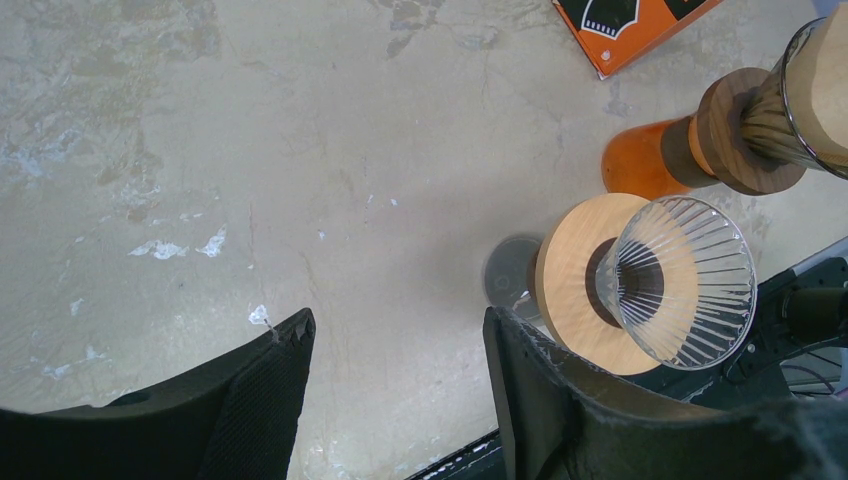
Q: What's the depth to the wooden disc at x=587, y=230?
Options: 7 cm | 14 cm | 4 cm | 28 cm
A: 28 cm
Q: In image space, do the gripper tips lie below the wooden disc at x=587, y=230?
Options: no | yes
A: yes
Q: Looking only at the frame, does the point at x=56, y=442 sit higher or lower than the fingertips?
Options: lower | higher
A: lower
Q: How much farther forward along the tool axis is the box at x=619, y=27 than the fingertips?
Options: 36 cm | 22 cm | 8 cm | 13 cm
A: 36 cm
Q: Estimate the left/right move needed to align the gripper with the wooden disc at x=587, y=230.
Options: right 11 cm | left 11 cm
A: right 11 cm
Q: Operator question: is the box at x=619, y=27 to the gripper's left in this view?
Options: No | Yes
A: No
